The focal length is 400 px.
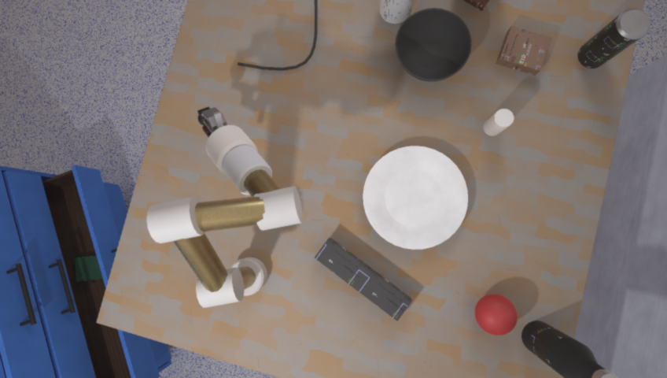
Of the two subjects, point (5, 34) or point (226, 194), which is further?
point (5, 34)

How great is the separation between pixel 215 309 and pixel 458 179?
54.8 centimetres

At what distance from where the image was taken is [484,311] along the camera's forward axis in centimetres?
71.5

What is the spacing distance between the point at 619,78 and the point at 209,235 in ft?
2.865

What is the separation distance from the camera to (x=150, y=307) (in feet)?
2.724

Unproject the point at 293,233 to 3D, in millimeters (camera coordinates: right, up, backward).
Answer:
(-81, -90, -817)

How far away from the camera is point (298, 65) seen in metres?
0.841

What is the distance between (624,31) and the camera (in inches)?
26.07

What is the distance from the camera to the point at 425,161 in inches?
31.27

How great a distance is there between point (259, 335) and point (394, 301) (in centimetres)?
28.0

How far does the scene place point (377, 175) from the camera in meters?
0.795

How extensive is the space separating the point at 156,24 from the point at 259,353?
1.368 meters

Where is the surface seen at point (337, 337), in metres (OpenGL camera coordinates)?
(0.007, -0.291, -0.791)

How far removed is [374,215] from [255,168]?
10.91 inches

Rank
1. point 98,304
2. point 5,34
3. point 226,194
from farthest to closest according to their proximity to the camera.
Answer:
point 5,34
point 98,304
point 226,194

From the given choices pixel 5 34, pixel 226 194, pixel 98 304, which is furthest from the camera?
pixel 5 34

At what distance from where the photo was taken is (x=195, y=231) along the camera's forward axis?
0.535m

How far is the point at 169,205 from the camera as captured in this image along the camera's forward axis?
1.765 ft

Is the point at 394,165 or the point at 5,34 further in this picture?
the point at 5,34

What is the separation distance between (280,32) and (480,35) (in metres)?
0.415

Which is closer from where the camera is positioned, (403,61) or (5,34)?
(403,61)

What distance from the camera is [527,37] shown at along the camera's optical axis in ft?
2.565

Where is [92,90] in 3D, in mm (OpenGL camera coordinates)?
(-948, 385, -1584)
